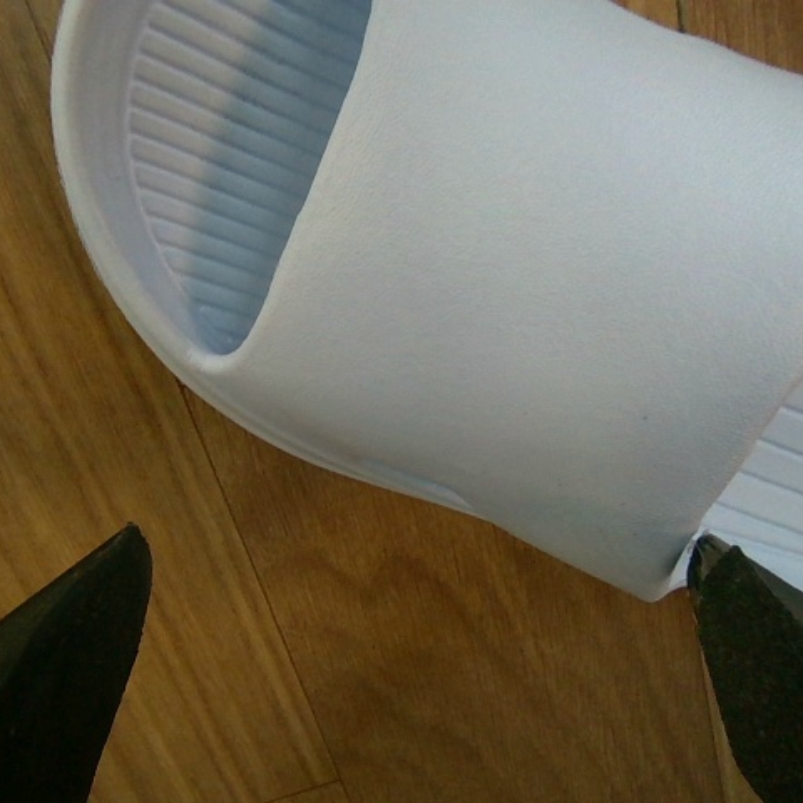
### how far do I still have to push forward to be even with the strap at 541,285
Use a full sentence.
Counting only the direction the gripper points, the strap at 541,285 is ahead of the jaw tips by 0.007 meters.

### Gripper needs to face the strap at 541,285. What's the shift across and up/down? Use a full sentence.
For a straight-on approach to the strap at 541,285, shift the end effector 0.015 meters to the right and 0.040 meters up.

